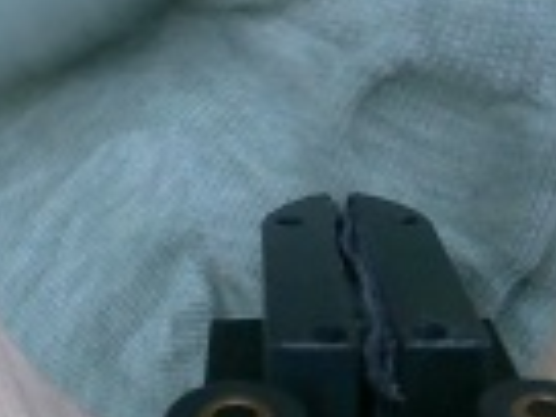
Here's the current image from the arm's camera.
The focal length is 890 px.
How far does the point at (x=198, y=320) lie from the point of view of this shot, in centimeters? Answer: 10.0 cm.
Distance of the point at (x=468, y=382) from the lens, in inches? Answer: 2.6 in.
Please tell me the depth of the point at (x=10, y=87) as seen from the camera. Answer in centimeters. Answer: 10.8 cm.
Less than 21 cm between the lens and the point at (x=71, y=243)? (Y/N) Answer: Y.
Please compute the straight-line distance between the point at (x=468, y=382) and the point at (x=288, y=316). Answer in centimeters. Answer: 1.5 cm.
